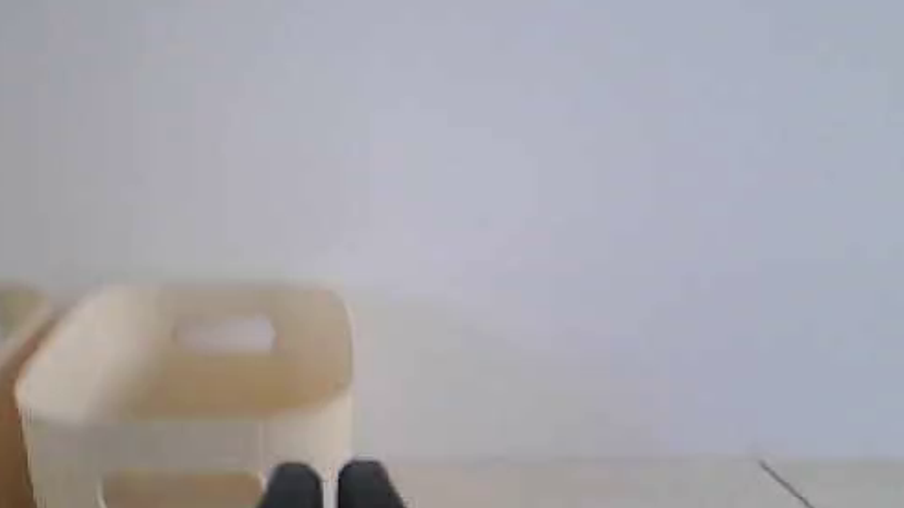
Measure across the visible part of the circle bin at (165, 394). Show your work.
Actual size ≈ 15.9 cm
Edge pixels: (35, 492), (350, 439)
Apparent size = √((350 - 35)² + (492 - 439)²) = 319 px
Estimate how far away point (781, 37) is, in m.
0.62
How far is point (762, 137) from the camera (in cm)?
63.8
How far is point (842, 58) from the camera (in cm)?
62.4
